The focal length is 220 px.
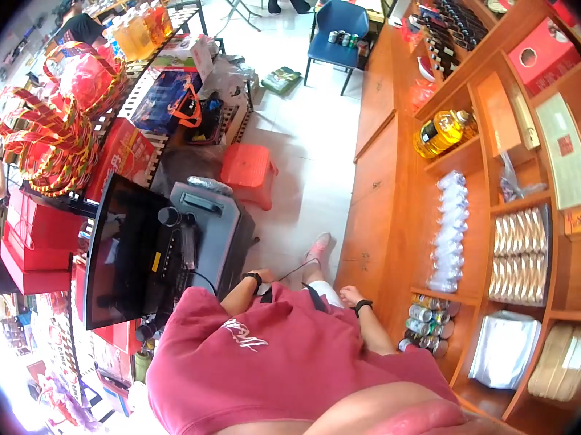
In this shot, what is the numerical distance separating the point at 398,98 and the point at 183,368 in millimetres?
1388

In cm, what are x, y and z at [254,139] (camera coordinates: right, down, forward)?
(-29.2, -63.8, 172.2)

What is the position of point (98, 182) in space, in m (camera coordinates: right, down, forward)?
(-0.703, -0.128, 0.579)

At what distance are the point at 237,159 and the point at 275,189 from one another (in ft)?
1.421

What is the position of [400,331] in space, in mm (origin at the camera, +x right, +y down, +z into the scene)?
(493, 517, 818)

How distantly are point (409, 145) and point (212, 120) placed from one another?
3.397 feet

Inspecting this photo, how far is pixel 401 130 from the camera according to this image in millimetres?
974

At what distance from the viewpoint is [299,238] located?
1630 millimetres

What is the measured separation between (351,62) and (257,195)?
4.609 feet

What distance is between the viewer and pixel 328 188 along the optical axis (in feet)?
5.570

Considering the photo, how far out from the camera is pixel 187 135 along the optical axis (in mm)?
1115

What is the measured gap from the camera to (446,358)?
651 millimetres

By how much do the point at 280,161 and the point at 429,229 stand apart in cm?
119.7

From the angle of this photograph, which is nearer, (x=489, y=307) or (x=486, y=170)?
(x=489, y=307)

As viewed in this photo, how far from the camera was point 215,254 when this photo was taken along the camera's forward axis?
674 mm

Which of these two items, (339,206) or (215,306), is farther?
(339,206)

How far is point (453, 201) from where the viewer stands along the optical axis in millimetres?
830

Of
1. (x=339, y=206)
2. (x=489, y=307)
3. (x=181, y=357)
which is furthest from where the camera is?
(x=339, y=206)

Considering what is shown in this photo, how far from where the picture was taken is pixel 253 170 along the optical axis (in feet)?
4.218

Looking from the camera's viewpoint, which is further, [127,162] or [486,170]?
[127,162]

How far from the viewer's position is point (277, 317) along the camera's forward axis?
0.443 m

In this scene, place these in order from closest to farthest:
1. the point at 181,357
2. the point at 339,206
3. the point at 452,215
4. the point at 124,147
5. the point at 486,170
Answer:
the point at 181,357
the point at 486,170
the point at 124,147
the point at 452,215
the point at 339,206

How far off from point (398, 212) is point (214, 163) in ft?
3.376
